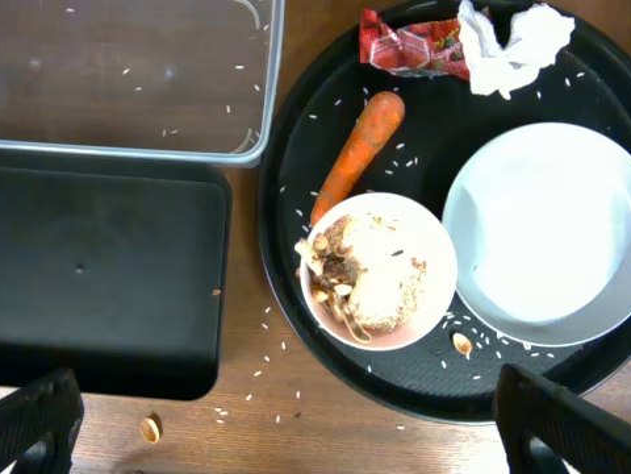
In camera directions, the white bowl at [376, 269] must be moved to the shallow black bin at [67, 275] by 26.9 cm left, 0.8 cm down and 2.6 cm forward.
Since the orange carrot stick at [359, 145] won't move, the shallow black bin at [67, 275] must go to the right in the image to meet it.
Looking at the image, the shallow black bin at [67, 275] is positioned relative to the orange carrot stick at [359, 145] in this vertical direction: down.
